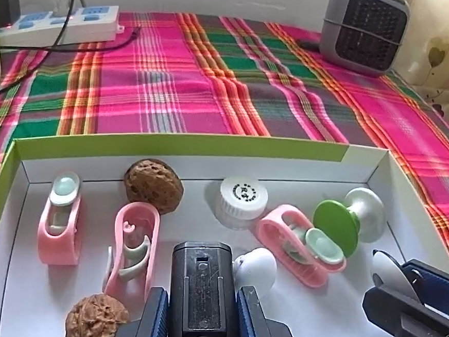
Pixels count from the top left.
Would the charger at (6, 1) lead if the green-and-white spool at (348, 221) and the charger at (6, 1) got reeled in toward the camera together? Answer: No.
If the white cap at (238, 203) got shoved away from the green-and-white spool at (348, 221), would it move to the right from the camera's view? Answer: No.
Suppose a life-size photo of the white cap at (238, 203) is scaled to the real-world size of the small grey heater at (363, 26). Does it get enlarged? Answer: Yes.
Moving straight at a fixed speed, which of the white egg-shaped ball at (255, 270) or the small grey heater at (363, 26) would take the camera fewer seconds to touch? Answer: The white egg-shaped ball.
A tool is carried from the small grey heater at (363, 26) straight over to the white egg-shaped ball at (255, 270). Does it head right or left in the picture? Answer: Left.
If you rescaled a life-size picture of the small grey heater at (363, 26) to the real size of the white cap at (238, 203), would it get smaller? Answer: Yes.
